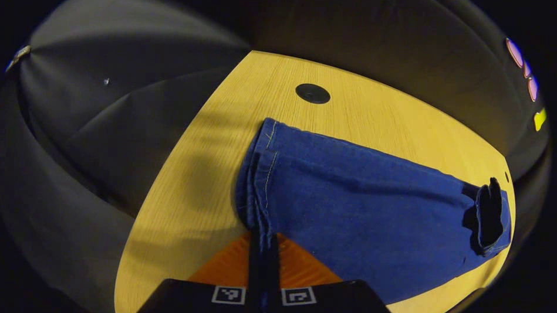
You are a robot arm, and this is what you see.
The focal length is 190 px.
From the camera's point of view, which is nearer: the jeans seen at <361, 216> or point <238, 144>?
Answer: The nearer one is the jeans seen at <361, 216>.
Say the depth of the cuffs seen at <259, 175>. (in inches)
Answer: Depth: 6.8 in.
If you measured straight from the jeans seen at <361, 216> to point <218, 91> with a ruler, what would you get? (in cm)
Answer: My estimate is 25.7 cm.
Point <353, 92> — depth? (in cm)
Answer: Depth: 29.7 cm.
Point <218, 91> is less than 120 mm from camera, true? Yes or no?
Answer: no
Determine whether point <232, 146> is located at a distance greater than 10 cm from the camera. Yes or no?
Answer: yes
